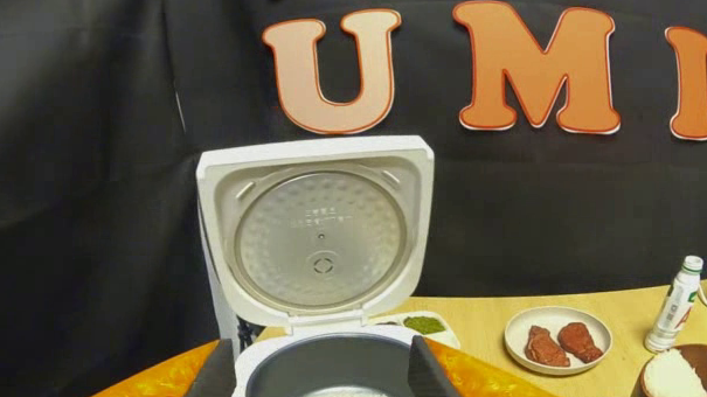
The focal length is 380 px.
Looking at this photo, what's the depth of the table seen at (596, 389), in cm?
Maybe 41.2 cm.
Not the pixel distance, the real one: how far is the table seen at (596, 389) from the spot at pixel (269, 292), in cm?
About 52.4 cm.
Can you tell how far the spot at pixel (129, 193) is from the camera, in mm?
796 mm, roughly.
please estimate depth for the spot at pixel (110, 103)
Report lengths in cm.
Roughly 72.6 cm from the viewpoint.
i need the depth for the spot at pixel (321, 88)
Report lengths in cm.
That's 87.9 cm.
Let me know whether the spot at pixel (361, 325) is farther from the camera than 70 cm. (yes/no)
no
